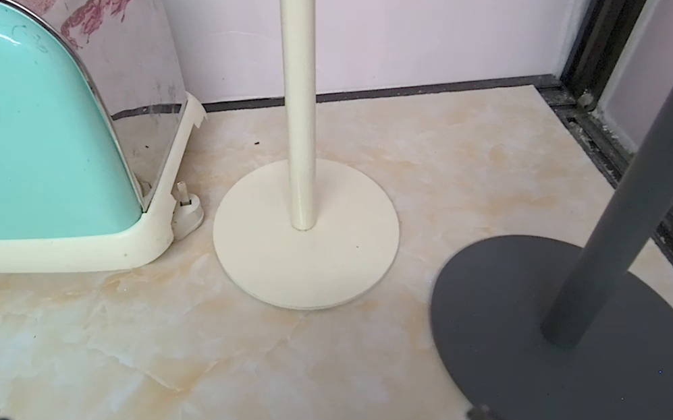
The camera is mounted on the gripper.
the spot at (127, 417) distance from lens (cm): 25
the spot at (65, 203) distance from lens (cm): 26
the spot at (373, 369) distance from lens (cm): 29
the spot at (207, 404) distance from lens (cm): 26
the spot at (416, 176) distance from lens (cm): 40
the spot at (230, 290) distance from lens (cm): 31
